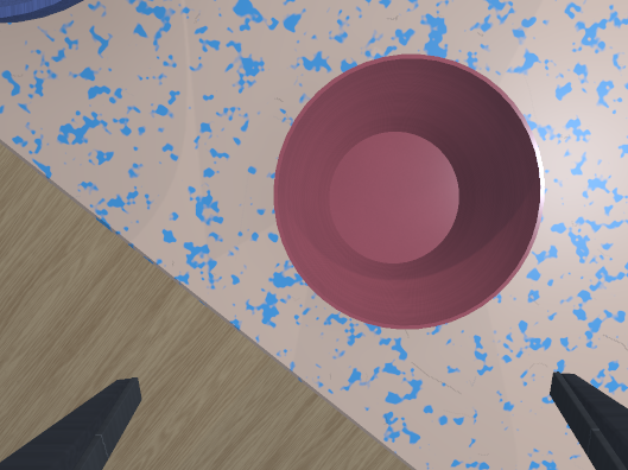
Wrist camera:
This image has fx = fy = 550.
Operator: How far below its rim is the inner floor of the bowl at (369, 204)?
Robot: ~0.042m
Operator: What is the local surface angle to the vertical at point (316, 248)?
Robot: ~26°
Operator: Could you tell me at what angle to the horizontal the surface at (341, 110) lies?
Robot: ~64°
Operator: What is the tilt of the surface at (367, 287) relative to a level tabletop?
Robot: ~63°
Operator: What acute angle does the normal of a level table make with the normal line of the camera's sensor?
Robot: ~3°
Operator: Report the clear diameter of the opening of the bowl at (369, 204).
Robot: ~0.100m
